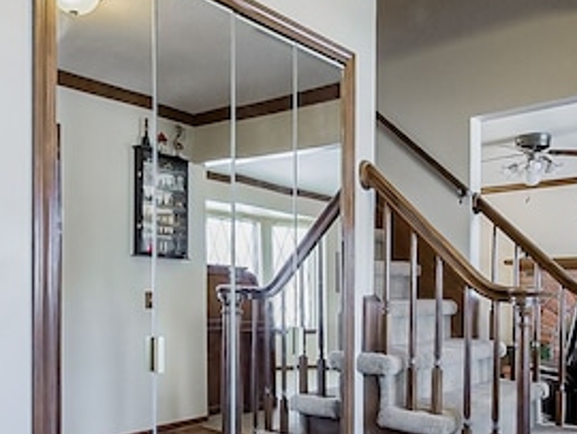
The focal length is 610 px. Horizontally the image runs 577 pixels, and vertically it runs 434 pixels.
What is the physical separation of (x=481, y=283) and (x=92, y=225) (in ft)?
4.47

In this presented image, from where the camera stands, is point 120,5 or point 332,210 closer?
point 120,5

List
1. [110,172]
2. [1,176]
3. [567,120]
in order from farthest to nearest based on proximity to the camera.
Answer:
[567,120] → [110,172] → [1,176]

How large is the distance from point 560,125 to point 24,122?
497cm

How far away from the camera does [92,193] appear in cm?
171

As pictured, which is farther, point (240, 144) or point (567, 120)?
point (567, 120)

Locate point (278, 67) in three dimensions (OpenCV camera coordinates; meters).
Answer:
(-0.03, -0.52, 2.31)

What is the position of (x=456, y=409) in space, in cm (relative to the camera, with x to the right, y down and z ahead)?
(69, 80, 236)

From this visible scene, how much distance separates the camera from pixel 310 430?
2315mm

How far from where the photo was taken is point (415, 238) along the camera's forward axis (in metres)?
2.50

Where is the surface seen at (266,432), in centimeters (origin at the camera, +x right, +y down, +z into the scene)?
(-8, 81, 214)

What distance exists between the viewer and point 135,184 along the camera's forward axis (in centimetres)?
181

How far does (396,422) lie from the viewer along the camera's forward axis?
2.26m

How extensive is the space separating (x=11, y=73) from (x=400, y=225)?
1854 mm

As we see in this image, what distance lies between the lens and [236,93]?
2.13 meters

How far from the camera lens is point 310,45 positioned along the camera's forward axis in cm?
243

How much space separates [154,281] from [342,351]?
0.92 meters

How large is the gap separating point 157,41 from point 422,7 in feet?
8.07

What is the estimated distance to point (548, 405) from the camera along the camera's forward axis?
3.40 meters

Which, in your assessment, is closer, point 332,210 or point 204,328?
point 204,328

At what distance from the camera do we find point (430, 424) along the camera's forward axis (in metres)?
2.16

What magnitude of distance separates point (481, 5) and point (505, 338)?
13.2 feet

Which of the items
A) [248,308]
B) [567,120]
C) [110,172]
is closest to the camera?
[110,172]
